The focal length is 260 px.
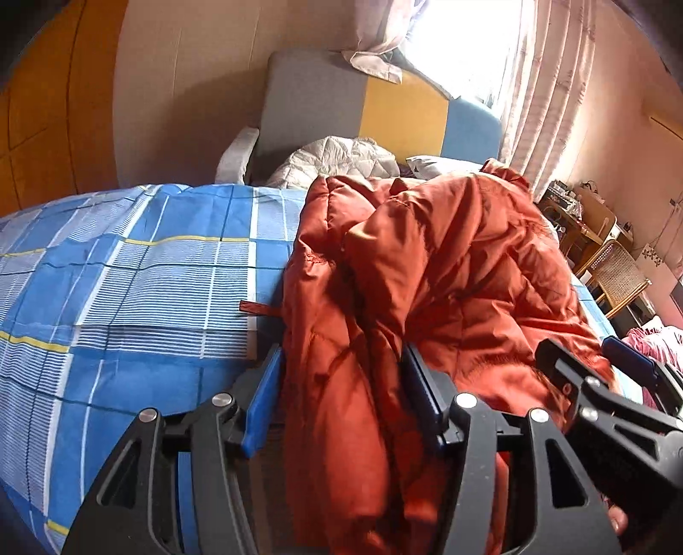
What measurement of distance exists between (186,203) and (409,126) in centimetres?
95.2

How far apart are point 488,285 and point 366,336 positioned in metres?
0.075

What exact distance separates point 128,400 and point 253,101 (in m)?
1.340

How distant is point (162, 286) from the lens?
208mm

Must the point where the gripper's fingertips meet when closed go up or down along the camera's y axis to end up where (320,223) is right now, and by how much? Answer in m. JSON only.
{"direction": "up", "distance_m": 0.065}

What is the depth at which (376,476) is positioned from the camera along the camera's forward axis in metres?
0.065

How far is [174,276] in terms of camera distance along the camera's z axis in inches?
8.71

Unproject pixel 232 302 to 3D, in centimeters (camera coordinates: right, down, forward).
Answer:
(-9.7, 1.4, 22.0)

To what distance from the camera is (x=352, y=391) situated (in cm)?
8.3

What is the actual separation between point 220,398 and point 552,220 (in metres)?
1.992

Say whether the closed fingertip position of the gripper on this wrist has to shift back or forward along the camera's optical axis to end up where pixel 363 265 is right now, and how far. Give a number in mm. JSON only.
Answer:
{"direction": "back", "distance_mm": 28}

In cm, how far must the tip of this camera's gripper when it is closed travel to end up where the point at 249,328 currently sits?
10.5

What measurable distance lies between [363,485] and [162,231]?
1.091 ft

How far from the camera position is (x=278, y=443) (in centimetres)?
14.2

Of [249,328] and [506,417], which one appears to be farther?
[249,328]

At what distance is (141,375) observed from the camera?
0.470 feet

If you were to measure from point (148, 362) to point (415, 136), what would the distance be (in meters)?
1.143

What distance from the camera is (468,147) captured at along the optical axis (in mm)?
1006

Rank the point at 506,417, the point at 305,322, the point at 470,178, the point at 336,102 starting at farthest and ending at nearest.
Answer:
the point at 336,102 → the point at 470,178 → the point at 305,322 → the point at 506,417

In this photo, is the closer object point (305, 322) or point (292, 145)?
point (305, 322)

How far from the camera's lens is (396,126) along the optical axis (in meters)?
0.913

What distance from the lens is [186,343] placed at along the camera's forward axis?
17.5 cm

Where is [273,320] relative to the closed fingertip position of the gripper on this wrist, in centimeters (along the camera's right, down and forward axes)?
(-5.7, -0.6, 8.6)

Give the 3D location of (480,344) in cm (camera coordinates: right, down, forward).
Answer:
(6.4, 2.7, 10.8)

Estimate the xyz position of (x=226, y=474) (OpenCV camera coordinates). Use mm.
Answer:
(-27, 44, 45)

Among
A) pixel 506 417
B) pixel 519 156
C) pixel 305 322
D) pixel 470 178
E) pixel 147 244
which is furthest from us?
pixel 519 156

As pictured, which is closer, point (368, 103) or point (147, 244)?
point (147, 244)
